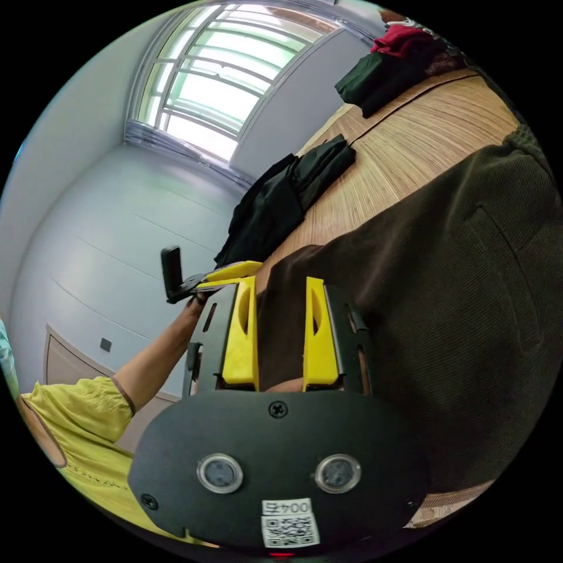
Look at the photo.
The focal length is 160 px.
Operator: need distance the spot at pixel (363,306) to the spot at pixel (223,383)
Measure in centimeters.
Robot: about 15.7 cm
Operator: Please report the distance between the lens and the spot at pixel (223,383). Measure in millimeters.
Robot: about 60 mm
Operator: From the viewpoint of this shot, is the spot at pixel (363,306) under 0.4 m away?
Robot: yes
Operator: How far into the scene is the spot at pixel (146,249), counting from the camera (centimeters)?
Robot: about 126.8 cm
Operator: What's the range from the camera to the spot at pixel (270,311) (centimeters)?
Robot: about 32.4 cm
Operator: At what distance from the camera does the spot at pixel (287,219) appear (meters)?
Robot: about 0.499 m
